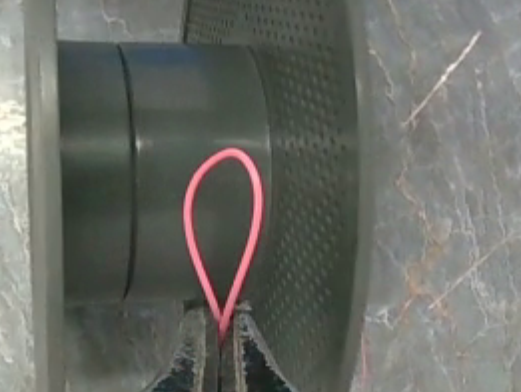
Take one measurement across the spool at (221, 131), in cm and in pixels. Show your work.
Actual size ≈ 7.0 cm
Edge pixels: (29, 137), (364, 127)
Apparent size = √((364 − 29)² + (137 − 127)²) = 335 px
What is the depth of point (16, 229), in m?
0.33
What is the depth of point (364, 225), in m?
0.17
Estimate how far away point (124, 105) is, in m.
0.21
